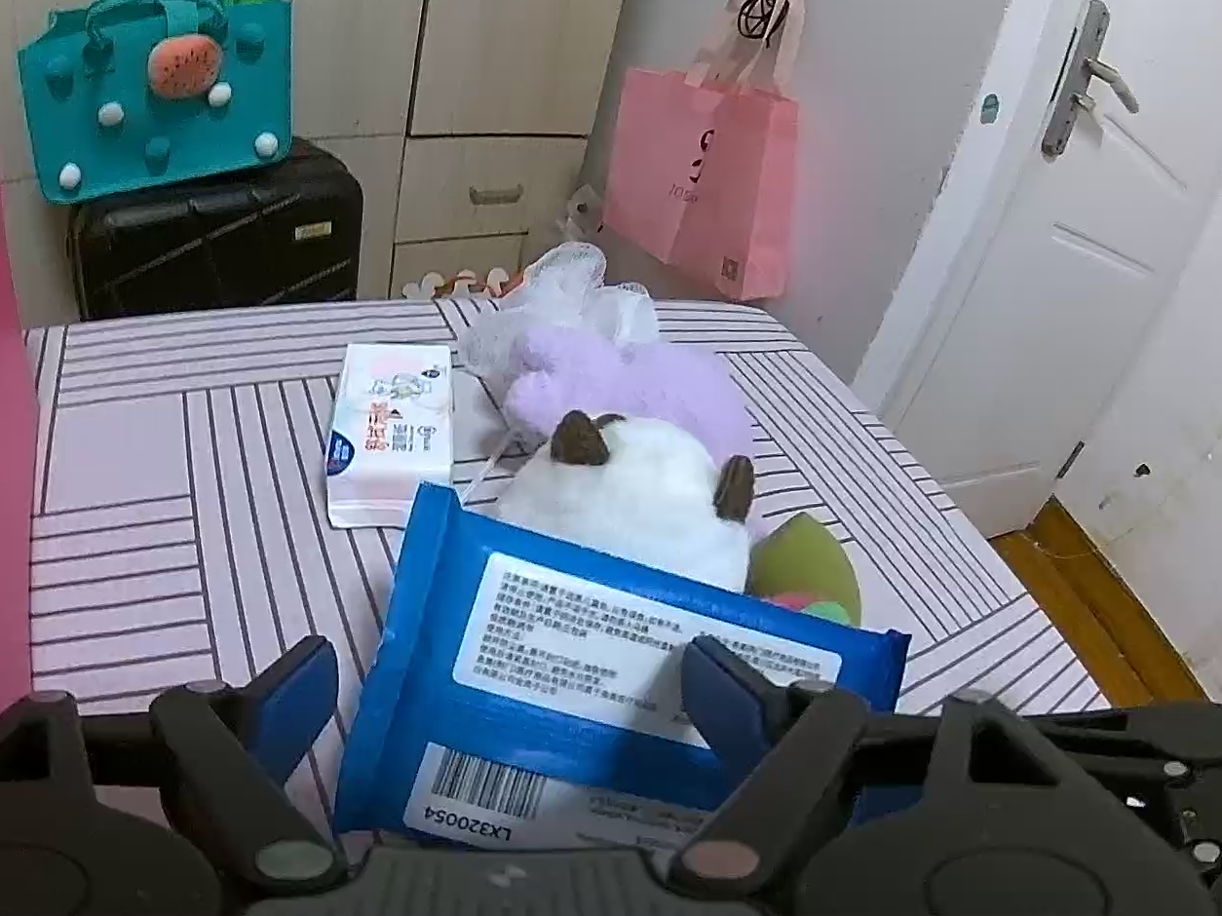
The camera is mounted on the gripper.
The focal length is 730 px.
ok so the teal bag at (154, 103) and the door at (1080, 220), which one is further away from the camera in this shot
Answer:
the door
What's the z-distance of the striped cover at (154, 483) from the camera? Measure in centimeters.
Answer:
23.5 cm
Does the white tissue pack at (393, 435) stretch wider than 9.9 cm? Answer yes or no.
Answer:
no
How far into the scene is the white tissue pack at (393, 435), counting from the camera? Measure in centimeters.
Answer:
24.4 cm
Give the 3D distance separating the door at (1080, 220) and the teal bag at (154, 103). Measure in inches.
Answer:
46.7 in
